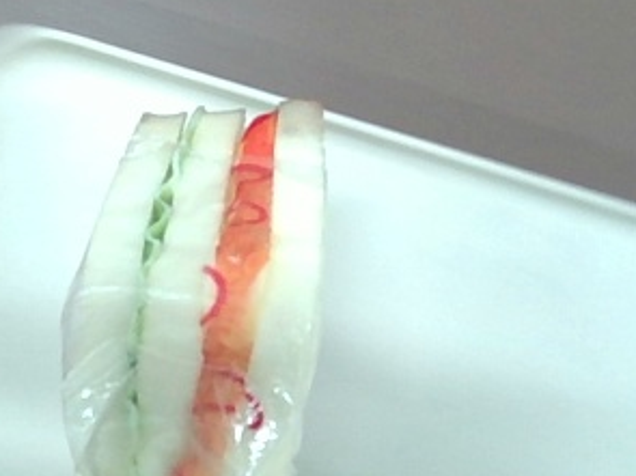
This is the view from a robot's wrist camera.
Estimate the true distance between the tray at pixel column 555, row 382 and the spot at column 283, row 119. A rough figure will do.

19 centimetres

Point to a sandwich.

column 199, row 360

